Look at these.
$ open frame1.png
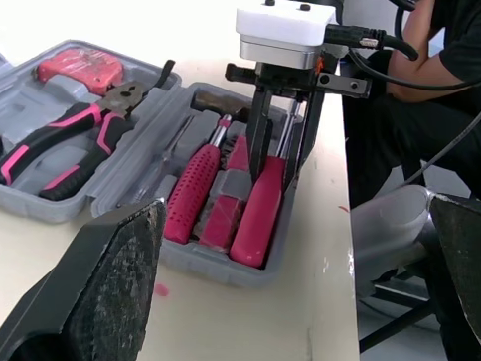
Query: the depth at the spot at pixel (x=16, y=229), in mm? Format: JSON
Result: {"answer_mm": 233}
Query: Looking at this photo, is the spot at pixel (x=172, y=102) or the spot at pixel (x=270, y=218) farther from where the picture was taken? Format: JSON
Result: {"answer": "spot at pixel (x=172, y=102)"}
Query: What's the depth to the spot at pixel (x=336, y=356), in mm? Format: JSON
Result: {"answer_mm": 228}
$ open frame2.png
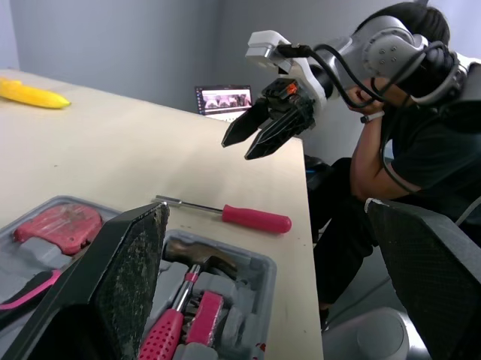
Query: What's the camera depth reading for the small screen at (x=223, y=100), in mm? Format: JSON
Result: {"answer_mm": 1040}
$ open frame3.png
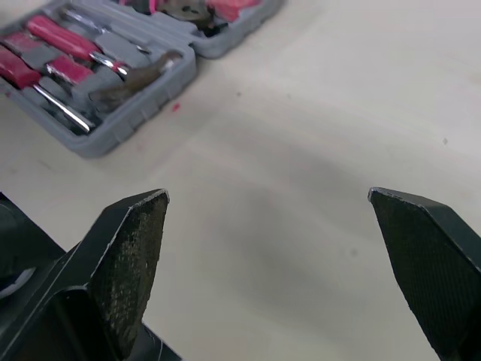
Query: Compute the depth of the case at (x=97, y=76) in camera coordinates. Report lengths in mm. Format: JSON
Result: {"answer_mm": 229}
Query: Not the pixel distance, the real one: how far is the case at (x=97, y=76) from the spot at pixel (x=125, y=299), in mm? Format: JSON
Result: {"answer_mm": 215}
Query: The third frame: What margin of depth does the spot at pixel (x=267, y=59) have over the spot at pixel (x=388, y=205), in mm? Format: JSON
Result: {"answer_mm": 150}
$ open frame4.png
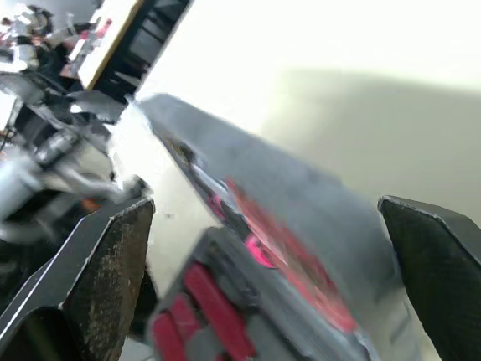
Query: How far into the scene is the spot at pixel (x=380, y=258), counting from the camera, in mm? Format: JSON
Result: {"answer_mm": 83}
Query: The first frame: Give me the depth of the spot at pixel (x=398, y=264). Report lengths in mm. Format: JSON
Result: {"answer_mm": 447}
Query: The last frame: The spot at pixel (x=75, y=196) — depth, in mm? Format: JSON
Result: {"answer_mm": 239}
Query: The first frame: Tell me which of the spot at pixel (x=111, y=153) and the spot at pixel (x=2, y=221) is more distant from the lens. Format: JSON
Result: {"answer": "spot at pixel (x=111, y=153)"}
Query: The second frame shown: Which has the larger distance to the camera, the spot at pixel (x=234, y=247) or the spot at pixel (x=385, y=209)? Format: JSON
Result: {"answer": "spot at pixel (x=234, y=247)"}
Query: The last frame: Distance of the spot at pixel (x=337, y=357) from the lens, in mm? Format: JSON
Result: {"answer_mm": 170}
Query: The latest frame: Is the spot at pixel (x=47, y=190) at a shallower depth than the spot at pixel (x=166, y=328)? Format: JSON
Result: {"answer": true}
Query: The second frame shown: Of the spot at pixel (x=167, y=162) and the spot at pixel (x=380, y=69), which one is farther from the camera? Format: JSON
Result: {"answer": "spot at pixel (x=167, y=162)"}
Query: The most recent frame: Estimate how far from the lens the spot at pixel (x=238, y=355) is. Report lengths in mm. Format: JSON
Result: {"answer_mm": 219}
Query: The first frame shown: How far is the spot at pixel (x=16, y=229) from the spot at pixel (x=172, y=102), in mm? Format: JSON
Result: {"answer_mm": 160}
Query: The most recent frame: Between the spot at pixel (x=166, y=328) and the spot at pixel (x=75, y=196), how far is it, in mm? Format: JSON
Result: {"answer_mm": 140}
